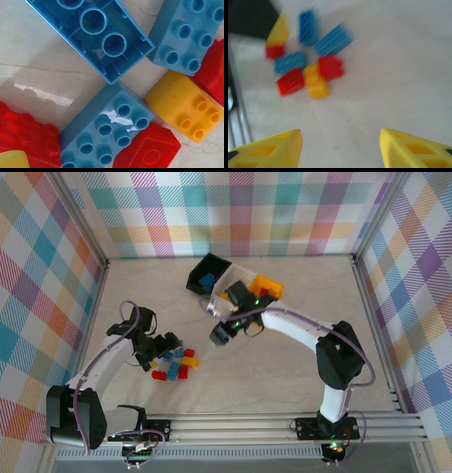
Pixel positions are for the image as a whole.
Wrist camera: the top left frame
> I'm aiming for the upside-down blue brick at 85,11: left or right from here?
left
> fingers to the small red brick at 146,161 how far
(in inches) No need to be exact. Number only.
3
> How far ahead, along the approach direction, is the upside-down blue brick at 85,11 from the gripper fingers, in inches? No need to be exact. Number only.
2
